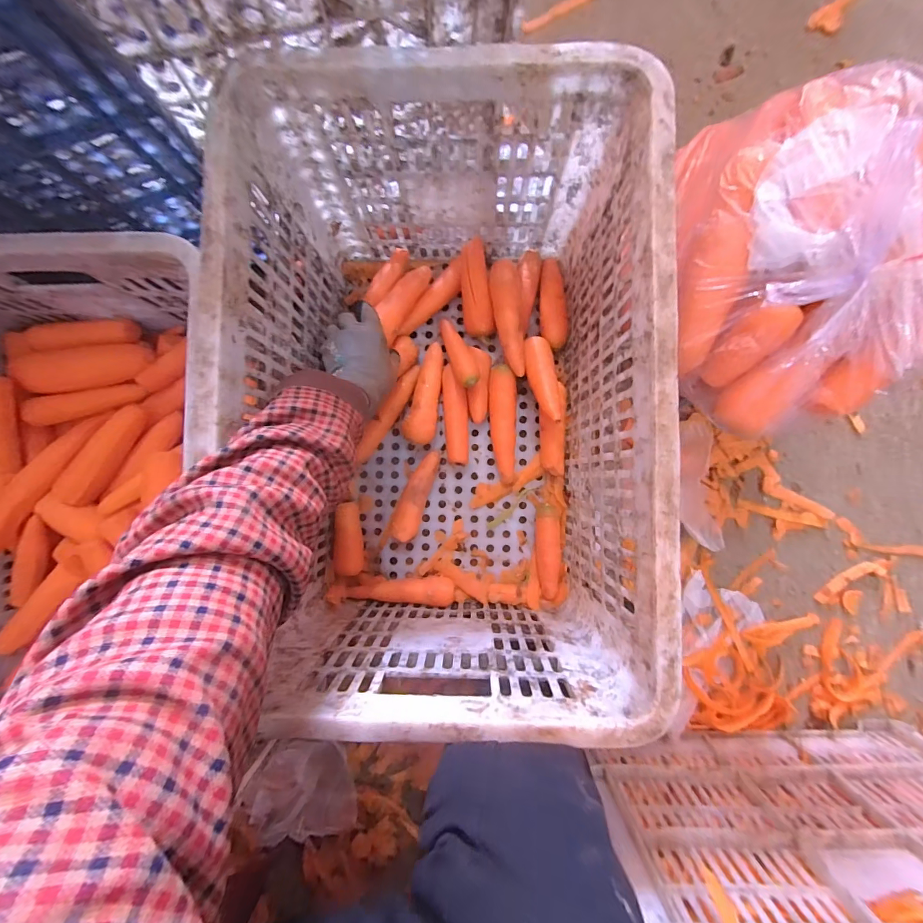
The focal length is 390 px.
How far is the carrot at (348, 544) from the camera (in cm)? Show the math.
Opposite edges: (348, 501), (348, 577)
Actual span ≈ 10.4 cm
Apparent span = 577 - 501 = 76 px
Depth = focal length · actual span / apparent span = 390 · 10.4 / 76 = 53.4 cm
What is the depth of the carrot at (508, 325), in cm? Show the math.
Opposite edges: (505, 259), (517, 377)
Actual span ≈ 15.4 cm
Apparent span = √((517 - 505)² + (377 - 259)²) = 119 px
Depth = focal length · actual span / apparent span = 390 · 15.4 / 119 = 50.5 cm
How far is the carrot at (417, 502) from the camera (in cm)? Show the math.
Opposite edges: (430, 451), (400, 543)
Actual span ≈ 13.1 cm
Apparent span = √((430 - 400)² + (543 - 451)²) = 97 px
Depth = focal length · actual span / apparent span = 390 · 13.1 / 97 = 52.7 cm
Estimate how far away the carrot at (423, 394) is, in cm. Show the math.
Opposite edges: (441, 345), (410, 443)
Actual span ≈ 14.1 cm
Apparent span = √((441 - 410)² + (443 - 345)²) = 103 px
Depth = focal length · actual span / apparent span = 390 · 14.1 / 103 = 53.4 cm
